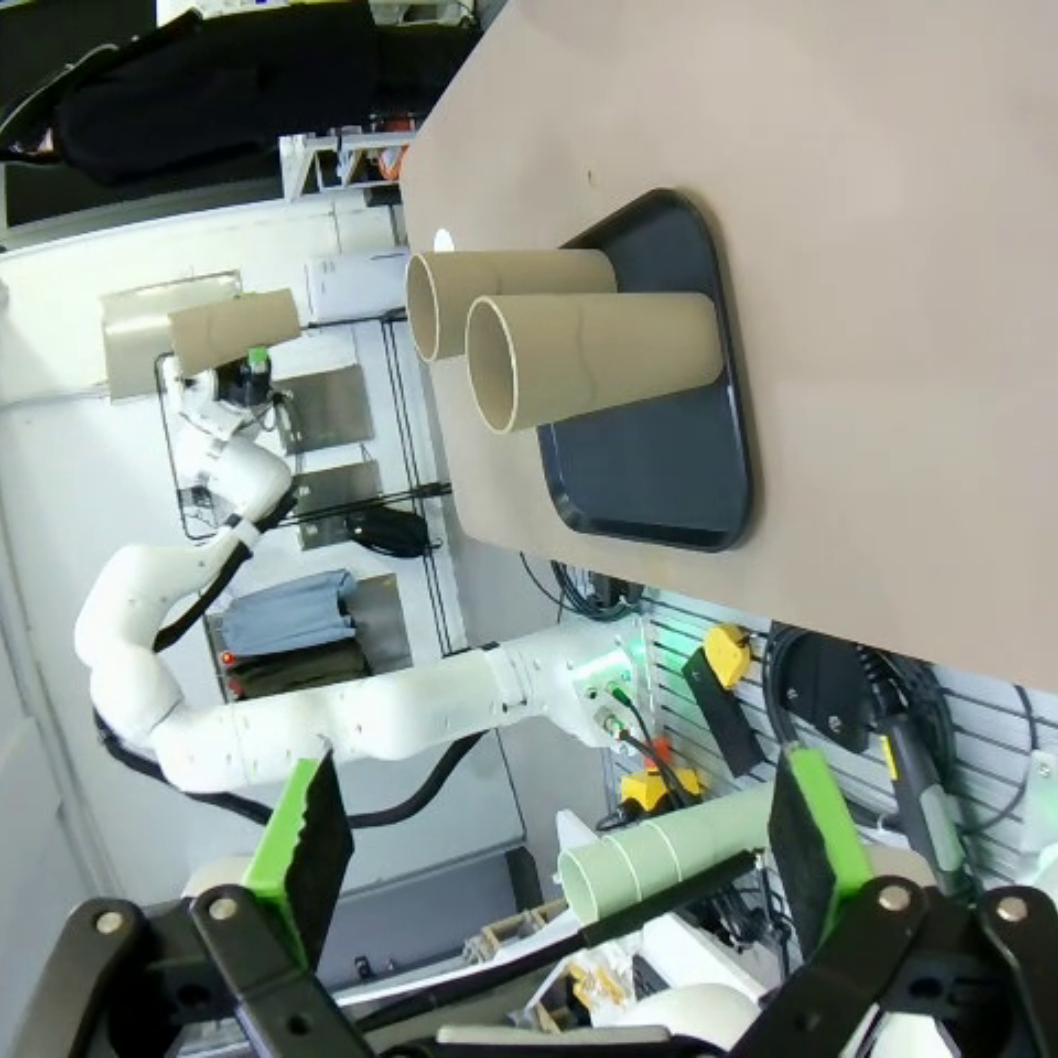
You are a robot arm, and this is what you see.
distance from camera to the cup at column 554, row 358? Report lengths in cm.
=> 45.8 cm.
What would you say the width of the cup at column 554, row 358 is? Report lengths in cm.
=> 7.0 cm.
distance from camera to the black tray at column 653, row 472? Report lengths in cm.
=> 64.8 cm.
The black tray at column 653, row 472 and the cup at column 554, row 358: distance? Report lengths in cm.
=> 21.4 cm.
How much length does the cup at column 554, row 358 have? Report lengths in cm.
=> 16.8 cm.
